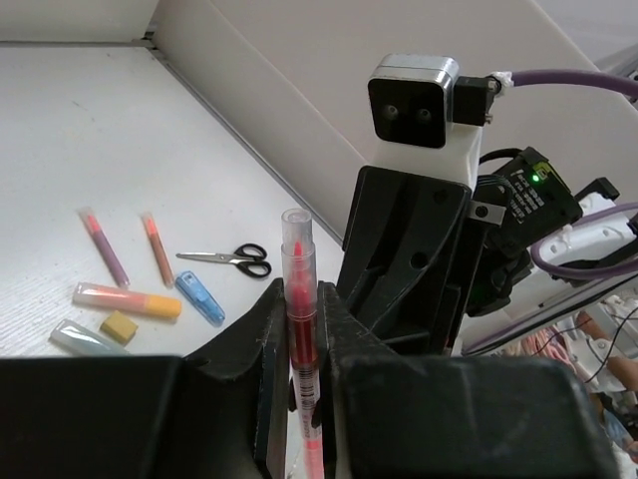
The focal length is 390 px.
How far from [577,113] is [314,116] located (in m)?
0.481

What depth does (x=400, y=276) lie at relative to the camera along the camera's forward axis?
0.175 metres

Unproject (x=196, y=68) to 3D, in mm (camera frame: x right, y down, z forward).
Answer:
(-276, -390, 856)

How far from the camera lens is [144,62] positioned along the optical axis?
76.6 cm

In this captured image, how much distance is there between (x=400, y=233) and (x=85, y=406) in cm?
17.5

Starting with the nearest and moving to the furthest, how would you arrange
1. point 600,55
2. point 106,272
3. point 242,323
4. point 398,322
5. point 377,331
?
point 242,323, point 377,331, point 398,322, point 106,272, point 600,55

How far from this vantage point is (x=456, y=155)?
20.3 centimetres

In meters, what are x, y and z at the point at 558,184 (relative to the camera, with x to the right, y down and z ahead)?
(0.147, -0.038, 0.240)

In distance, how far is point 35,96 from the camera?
548mm

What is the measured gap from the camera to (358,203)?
200mm

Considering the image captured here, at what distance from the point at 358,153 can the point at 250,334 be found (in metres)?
0.766

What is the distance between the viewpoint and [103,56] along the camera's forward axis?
0.696 metres

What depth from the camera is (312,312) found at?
4.53 inches

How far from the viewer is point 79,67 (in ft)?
2.097

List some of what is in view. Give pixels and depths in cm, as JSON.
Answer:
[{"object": "green marker", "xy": [88, 338], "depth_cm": 40.1}, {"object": "yellow block", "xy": [119, 326], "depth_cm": 42.8}, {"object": "blue marker", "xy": [199, 296], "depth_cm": 52.0}, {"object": "orange marker", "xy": [128, 298], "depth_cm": 45.3}]

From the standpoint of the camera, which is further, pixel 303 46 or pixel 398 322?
pixel 303 46

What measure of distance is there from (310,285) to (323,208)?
0.799m

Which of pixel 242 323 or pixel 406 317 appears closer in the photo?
pixel 242 323
